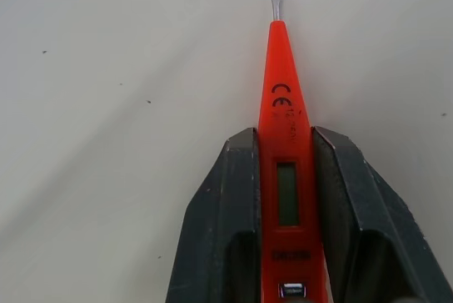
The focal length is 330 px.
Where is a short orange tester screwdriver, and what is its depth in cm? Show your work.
Pixel: (279, 129)
Endpoints: (259, 148), (313, 147)
Apparent size = sqrt((313 - 259)^2 + (148 - 147)^2) = 54 px
Real size: about 1.4 cm
Distance from the camera = focal length * real size / apparent size = 330 * 1.4 / 54 = 8.6 cm
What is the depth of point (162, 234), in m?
0.093
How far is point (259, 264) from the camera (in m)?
0.065
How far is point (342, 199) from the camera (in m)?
0.066
